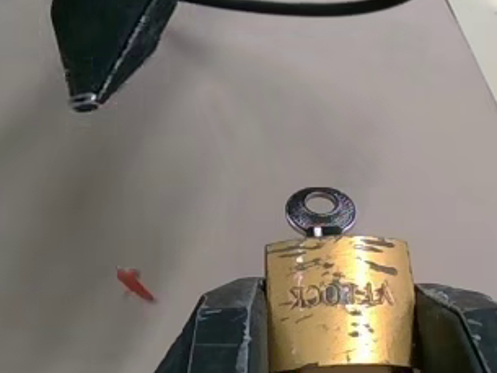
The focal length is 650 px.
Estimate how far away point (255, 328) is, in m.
0.087
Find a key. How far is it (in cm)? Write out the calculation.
Pixel: (316, 212)
Opposite edges: (285, 211), (356, 211)
Size in the image = 356 - 285 = 71 px
True size ≈ 1.2 cm
Depth = focal length · true size / size in the image = 650 · 1.2 / 71 = 11.0 cm
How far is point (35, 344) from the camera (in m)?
0.188
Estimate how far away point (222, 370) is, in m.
0.073
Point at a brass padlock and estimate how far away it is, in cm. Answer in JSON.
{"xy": [341, 302], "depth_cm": 9.7}
